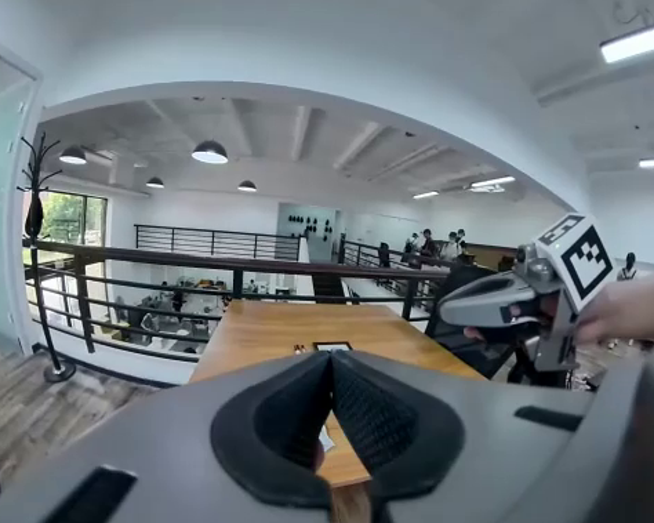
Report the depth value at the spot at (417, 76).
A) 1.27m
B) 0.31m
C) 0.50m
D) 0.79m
A
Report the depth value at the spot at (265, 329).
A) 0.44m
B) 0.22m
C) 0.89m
C
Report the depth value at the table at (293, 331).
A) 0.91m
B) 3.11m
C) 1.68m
A
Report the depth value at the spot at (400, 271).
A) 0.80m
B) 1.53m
B
